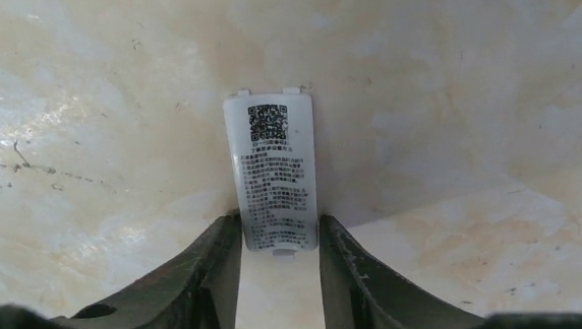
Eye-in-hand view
Work out whether point x=161, y=1 or the battery cover at x=269, y=152 is the more distant one. Use a full sentence.
Answer:
Between point x=161, y=1 and the battery cover at x=269, y=152, the greater distance from the camera belongs to the battery cover at x=269, y=152.
Please determine how far apart point x=482, y=168 and the battery cover at x=269, y=152 are. Use a full sentence.
Answer:
The distance from point x=482, y=168 to the battery cover at x=269, y=152 is 64 mm.
Depth reading at point x=79, y=181? Use a full sentence.
Answer:
From the viewpoint of this photo, point x=79, y=181 is 141 mm away.
What distance separates point x=140, y=40 from the camera? Use a full sentence.
Answer:
From the viewpoint of this photo, point x=140, y=40 is 110 mm away.
